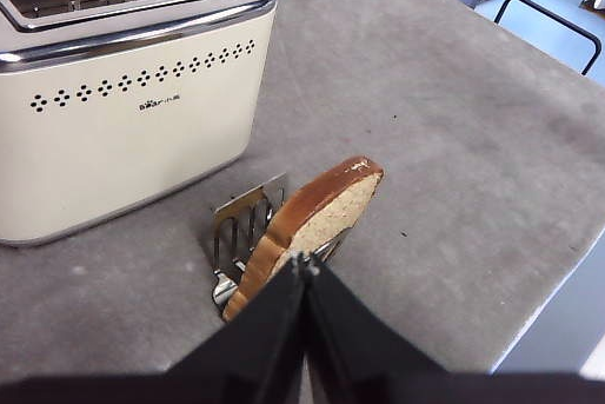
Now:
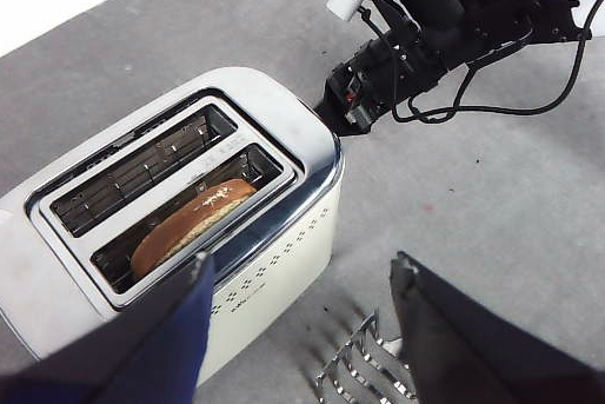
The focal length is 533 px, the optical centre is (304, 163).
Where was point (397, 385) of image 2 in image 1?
hidden
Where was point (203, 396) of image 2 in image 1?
[83, 246]
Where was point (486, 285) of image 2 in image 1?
[393, 204]
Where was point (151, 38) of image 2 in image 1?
out of view
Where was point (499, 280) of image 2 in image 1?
[406, 203]
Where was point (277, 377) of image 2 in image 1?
[169, 242]
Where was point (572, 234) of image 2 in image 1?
[475, 181]
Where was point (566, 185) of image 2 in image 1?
[473, 146]
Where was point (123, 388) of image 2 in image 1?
on the gripper
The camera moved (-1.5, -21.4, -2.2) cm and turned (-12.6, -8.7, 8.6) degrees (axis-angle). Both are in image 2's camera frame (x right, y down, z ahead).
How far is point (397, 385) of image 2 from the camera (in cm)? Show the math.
Same point in image 1: hidden, so can't triangulate
Estimated depth ≈ 47.8 cm
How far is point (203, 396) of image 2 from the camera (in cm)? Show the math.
Same point in image 1: (83, 246)
Lens distortion: small
With the camera's turn undone = (83, 246) rotated by (12.6, 8.7, -8.6) degrees = (181, 151)
Disparity in y = 151 - 396 = -245 px
Pixels from centre = 151 - 163 = -12 px
Depth = (focal length * move down - pixels from centre * move ahead) / disparity = (533 * (-21.4) - (-12) * (-2.2)) / (-245) = (-11406.2 - 26.4) / (-245) = -11432.6 / (-245) = 46.7 cm
